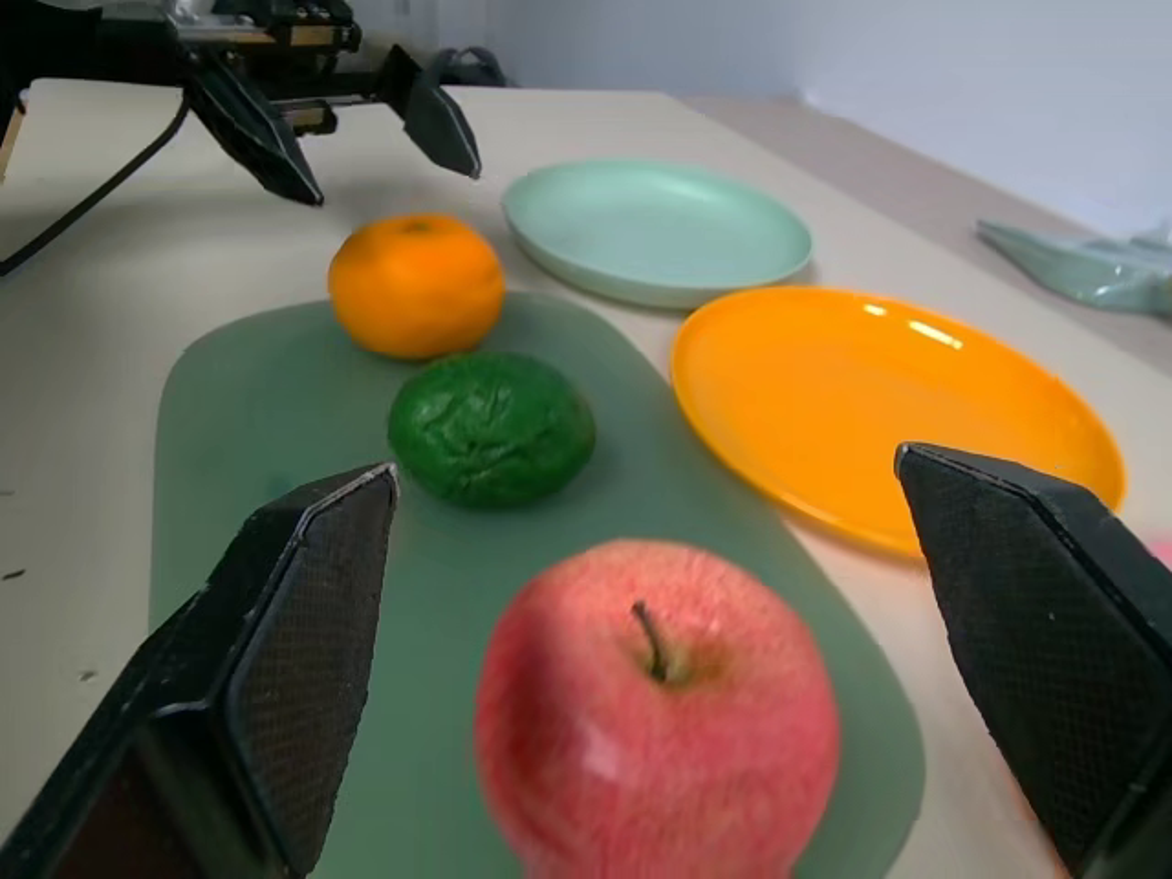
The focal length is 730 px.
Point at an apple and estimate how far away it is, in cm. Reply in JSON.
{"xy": [658, 711], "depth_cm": 13.0}
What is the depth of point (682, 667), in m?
0.142
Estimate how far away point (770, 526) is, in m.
0.272
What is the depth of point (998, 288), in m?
0.489
